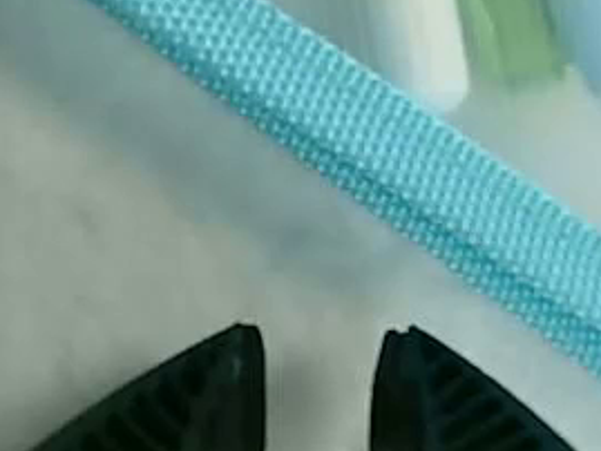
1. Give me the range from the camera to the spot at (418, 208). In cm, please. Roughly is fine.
14 cm or so.
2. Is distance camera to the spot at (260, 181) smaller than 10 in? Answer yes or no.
yes
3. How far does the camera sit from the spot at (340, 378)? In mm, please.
Depth: 152 mm.
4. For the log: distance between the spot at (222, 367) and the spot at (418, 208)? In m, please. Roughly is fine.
Estimated: 0.04 m.
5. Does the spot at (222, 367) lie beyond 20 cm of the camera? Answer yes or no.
no
